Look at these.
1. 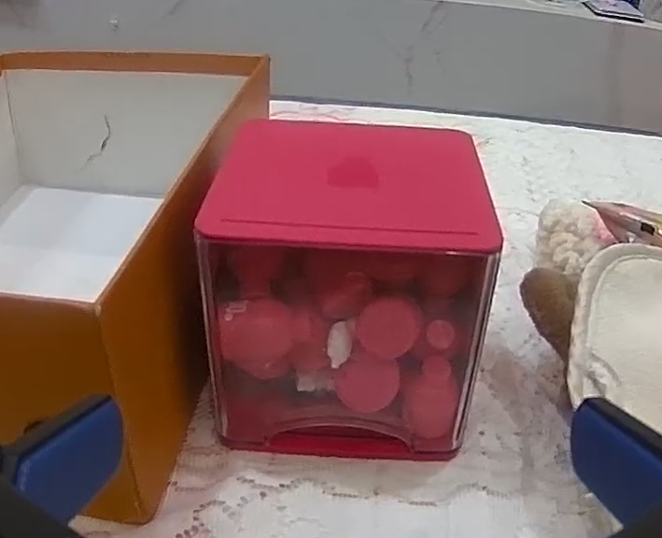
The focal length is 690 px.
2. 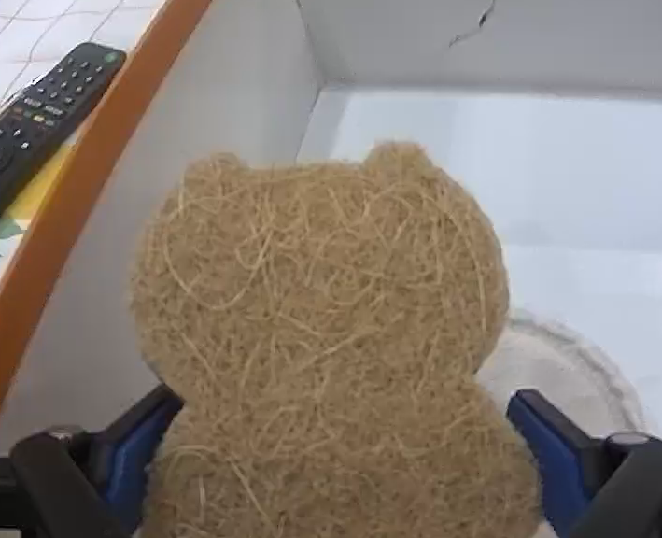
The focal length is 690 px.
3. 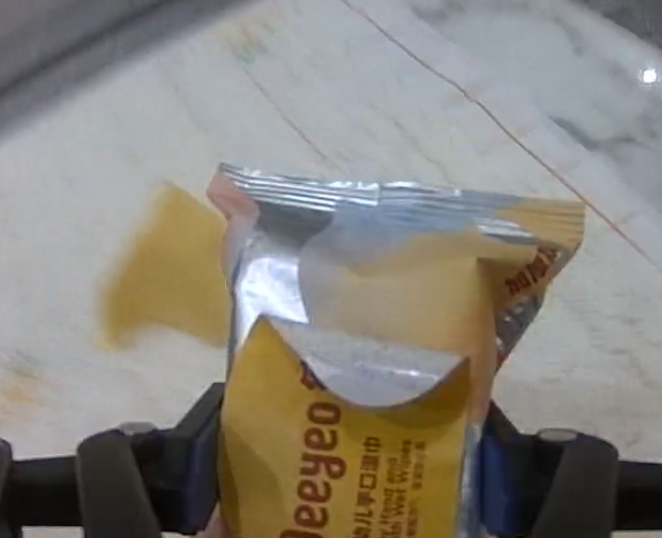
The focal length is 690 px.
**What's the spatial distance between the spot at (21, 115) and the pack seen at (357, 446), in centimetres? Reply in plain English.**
Looks like 130.1 cm.

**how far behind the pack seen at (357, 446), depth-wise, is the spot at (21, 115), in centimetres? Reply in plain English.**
The gap is 111.5 cm.

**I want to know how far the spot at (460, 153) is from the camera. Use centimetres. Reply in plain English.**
The camera is 37.4 cm from the spot at (460, 153).

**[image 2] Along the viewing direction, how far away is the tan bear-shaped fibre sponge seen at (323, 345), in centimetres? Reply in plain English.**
About 10.9 cm from the camera.

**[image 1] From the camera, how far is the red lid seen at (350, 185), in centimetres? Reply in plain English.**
The camera is 30.5 cm from the red lid seen at (350, 185).

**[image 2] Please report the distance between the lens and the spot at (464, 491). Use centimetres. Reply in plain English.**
Around 10.4 cm.

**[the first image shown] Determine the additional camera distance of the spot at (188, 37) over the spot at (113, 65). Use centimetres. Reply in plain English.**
I'd say 127.0 cm.

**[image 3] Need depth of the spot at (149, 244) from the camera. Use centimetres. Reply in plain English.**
About 30.6 cm from the camera.

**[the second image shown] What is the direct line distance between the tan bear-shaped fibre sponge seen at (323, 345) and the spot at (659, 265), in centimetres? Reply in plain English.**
approx 18.0 cm

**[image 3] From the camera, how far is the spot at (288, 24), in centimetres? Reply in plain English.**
48.8 cm from the camera.

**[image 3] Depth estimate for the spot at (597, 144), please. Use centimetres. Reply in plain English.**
That's 36.1 cm.

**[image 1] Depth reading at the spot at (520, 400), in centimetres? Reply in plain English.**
The spot at (520, 400) sits about 35.6 cm away.

